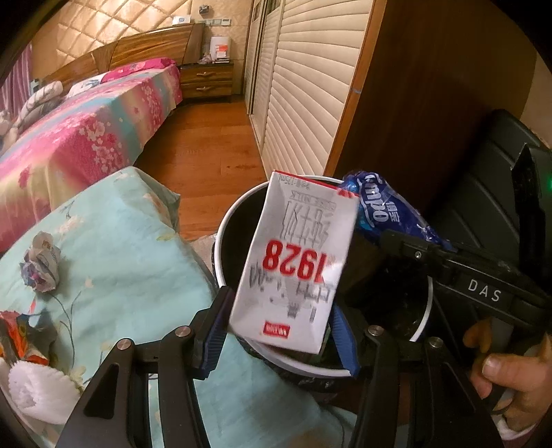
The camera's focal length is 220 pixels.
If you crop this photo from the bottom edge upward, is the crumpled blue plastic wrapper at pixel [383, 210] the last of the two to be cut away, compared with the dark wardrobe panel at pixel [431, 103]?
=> no
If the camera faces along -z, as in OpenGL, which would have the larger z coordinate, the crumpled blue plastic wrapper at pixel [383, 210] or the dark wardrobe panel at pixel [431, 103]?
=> the crumpled blue plastic wrapper
